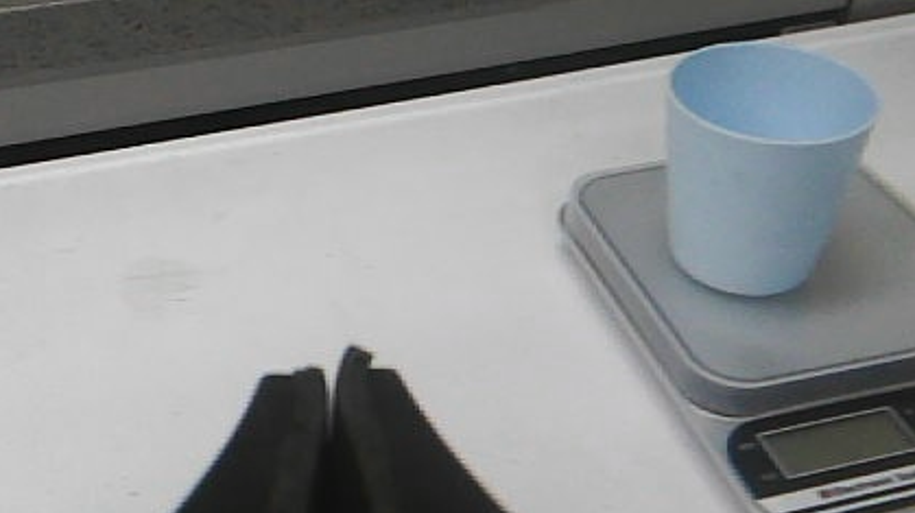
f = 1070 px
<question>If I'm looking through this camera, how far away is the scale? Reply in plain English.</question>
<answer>Looks like 413 millimeters.</answer>
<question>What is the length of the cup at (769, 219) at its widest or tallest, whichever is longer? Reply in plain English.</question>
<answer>I make the cup at (769, 219) about 101 millimeters.</answer>
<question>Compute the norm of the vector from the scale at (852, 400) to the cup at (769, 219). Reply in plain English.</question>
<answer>Straight line: 76 millimeters.</answer>
